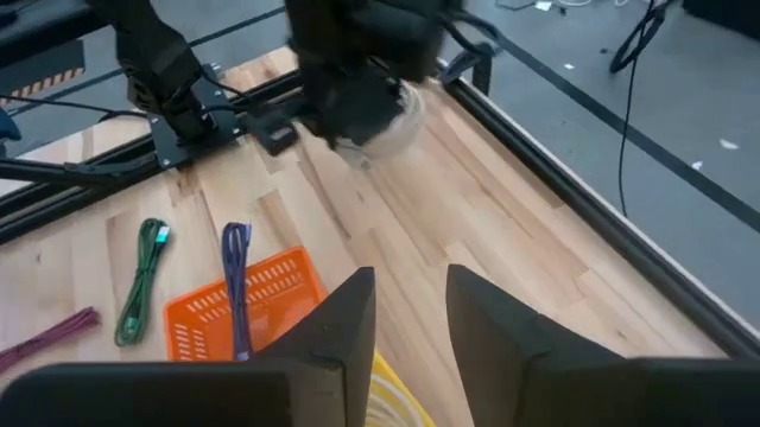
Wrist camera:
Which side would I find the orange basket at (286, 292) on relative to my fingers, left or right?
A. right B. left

B

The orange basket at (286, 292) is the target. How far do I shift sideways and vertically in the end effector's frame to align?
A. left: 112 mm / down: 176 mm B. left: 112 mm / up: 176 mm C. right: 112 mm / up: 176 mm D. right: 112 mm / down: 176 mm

A

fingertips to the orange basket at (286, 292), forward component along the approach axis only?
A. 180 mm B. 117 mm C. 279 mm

C

